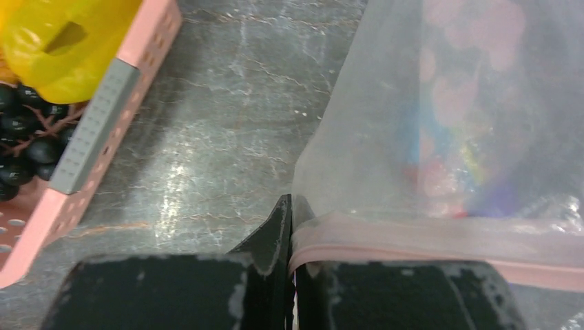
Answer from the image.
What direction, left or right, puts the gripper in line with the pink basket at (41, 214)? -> Left.
